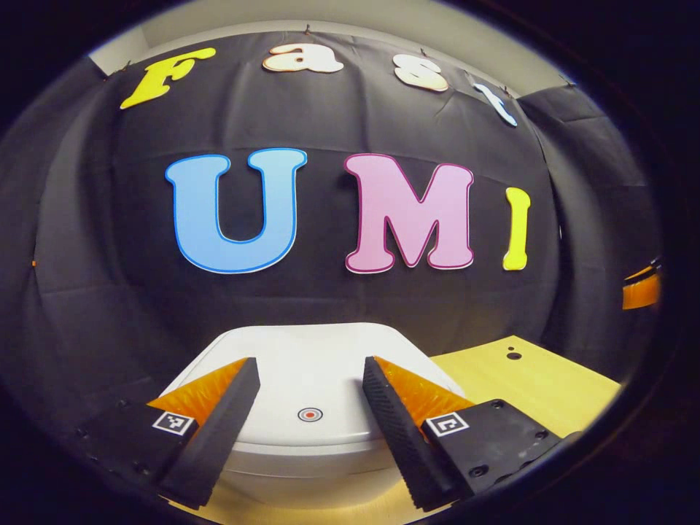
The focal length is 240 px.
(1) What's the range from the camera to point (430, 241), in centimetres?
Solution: That's 56.2 centimetres.
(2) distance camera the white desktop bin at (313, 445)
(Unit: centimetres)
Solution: Close to 8.4 centimetres.
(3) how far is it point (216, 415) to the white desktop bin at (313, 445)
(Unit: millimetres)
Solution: Looks like 55 millimetres.
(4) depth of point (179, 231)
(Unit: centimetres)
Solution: About 43.6 centimetres from the camera.
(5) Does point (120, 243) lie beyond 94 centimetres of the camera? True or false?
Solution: False.
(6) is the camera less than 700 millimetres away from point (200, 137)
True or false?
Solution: True.
